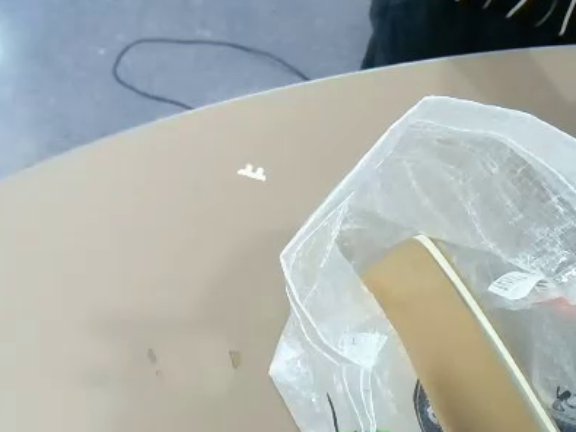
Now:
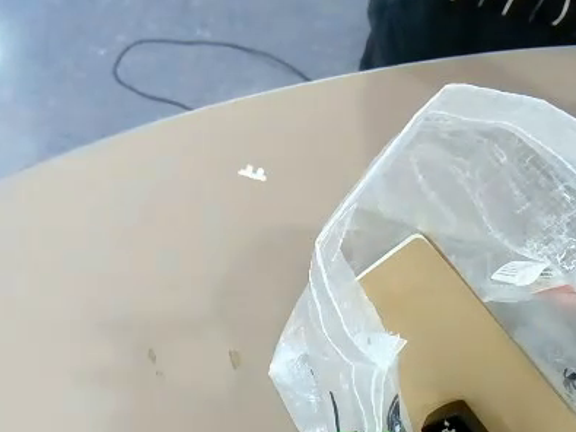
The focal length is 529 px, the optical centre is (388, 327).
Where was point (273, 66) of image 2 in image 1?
[273, 65]
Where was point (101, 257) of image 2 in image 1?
[99, 258]
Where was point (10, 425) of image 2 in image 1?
[10, 426]
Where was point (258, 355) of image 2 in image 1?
[258, 355]
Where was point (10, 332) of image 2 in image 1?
[9, 332]
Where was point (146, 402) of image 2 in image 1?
[145, 402]
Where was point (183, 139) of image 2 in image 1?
[181, 139]
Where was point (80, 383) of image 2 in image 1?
[79, 383]
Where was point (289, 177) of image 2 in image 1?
[288, 177]
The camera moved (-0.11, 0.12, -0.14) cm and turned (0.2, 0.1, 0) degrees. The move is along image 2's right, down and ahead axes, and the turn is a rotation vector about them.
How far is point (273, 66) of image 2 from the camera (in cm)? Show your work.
Same point in image 1: (273, 65)
Lens distortion: too large to triangulate
Depth ≈ 126.9 cm
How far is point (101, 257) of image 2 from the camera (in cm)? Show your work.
Same point in image 1: (99, 258)
Lens distortion: too large to triangulate
Depth ≈ 34.4 cm
